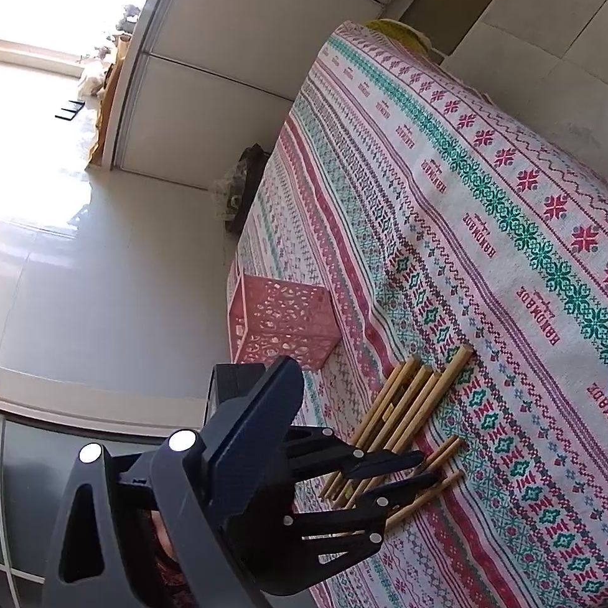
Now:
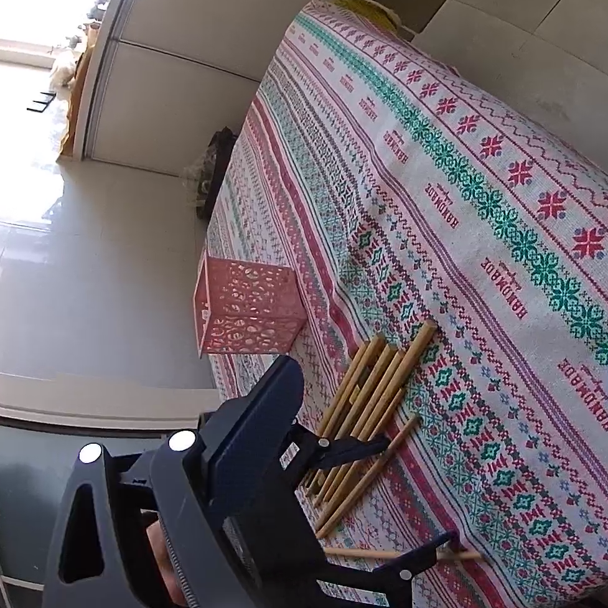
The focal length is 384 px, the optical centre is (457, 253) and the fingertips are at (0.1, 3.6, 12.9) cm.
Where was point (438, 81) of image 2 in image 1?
[474, 113]
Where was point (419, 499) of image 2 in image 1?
[444, 513]
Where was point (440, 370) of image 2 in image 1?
[474, 391]
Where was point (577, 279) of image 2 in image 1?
[607, 309]
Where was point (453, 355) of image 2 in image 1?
[488, 378]
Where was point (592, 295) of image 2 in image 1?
out of view
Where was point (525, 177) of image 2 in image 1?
[560, 211]
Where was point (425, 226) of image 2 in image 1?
[462, 254]
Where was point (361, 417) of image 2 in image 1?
[395, 433]
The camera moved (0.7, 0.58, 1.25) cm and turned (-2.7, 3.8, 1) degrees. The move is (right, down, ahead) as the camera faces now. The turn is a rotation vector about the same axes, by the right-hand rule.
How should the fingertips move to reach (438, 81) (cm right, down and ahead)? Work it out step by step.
In image 1: (474, 113)
Lens distortion: too large to triangulate
Depth by eye ≈ 26.8 cm
Right of the camera ≈ -1.4 cm
Down from the camera ≈ -12.9 cm
Offset = (right, down, depth) - fingertips = (-1.4, -12.9, 26.8) - (0.1, 3.6, 12.9) = (-1.5, -16.5, 13.9) cm
If I closed now, would that point be between the fingertips? no
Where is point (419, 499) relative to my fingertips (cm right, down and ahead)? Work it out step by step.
In image 1: (444, 513)
Lens distortion: too large to triangulate
Depth by eye ≈ 22.5 cm
Right of the camera ≈ -2.6 cm
Down from the camera ≈ 17.0 cm
Offset = (right, down, depth) - fingertips = (-2.6, 17.0, 22.5) - (0.1, 3.6, 12.9) = (-2.7, 13.4, 9.6) cm
If I closed now, would that point be between the fingertips? no
